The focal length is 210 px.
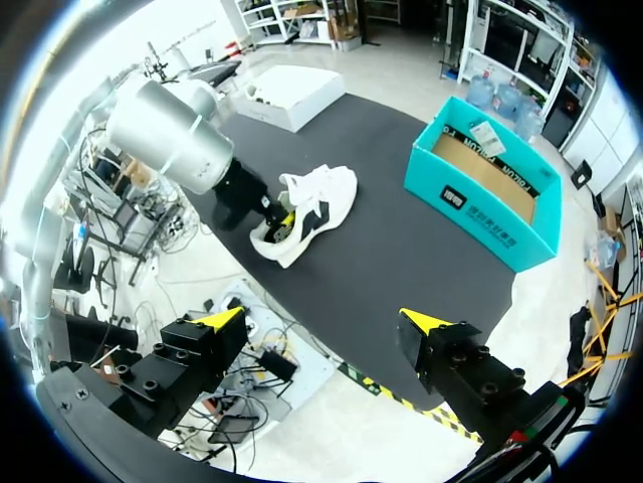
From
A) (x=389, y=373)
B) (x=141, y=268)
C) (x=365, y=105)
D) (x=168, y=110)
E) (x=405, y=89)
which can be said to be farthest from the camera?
(x=405, y=89)

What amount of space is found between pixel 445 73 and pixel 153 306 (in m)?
4.152

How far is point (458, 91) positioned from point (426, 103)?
0.687 metres

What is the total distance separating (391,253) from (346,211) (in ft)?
0.468

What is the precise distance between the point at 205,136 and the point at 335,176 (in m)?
0.320

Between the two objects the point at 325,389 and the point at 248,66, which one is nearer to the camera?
the point at 325,389

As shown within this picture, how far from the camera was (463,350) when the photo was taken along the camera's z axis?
0.061 metres

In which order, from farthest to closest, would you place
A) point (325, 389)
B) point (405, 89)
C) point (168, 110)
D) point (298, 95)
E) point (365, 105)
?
point (405, 89) > point (325, 389) > point (365, 105) > point (298, 95) > point (168, 110)

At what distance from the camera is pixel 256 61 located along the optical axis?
283.8 centimetres

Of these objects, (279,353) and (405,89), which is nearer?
(279,353)

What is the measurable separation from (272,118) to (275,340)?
106.0cm

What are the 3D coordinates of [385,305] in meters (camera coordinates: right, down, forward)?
(0.132, 0.145, 0.424)

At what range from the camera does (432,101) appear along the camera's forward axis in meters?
1.684

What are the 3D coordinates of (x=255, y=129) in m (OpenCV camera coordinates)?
(-0.256, -0.408, 0.704)

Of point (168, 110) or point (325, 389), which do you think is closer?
point (168, 110)

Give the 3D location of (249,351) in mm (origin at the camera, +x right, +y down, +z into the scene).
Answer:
(-413, 641, 1020)

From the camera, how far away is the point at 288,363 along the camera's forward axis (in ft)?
3.214

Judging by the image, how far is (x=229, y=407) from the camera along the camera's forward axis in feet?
2.697

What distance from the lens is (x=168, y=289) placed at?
1.408 metres

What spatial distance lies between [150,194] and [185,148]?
233.7 cm

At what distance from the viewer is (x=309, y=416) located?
0.939 meters

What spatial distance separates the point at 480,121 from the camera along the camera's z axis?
407mm

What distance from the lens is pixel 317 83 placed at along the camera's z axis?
23.91 inches
